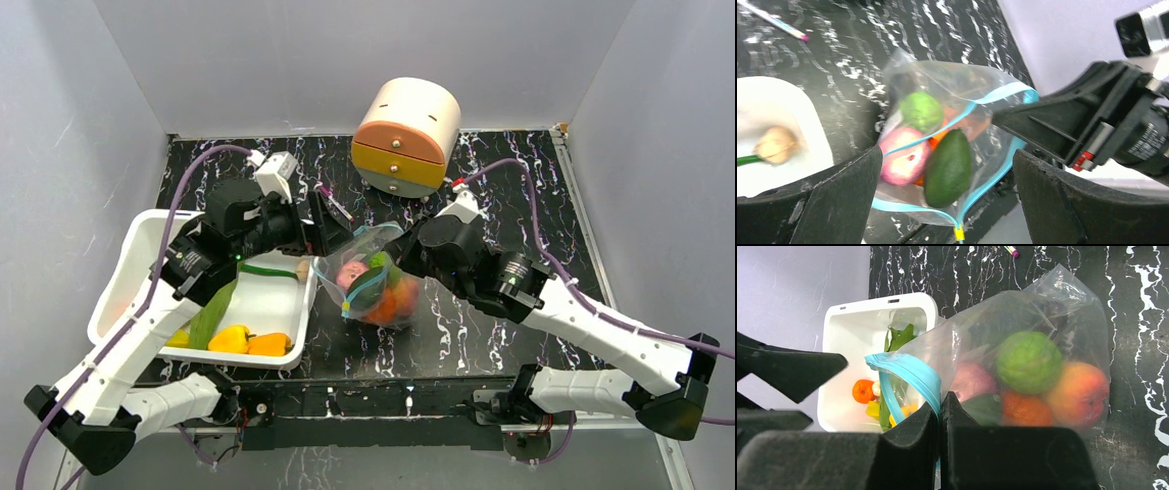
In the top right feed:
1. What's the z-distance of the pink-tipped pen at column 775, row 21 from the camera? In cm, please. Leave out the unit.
35.2
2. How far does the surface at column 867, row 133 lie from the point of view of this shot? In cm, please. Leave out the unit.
41.0
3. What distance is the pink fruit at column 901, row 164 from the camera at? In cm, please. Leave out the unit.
26.9
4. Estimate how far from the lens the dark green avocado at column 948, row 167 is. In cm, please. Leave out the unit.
24.3
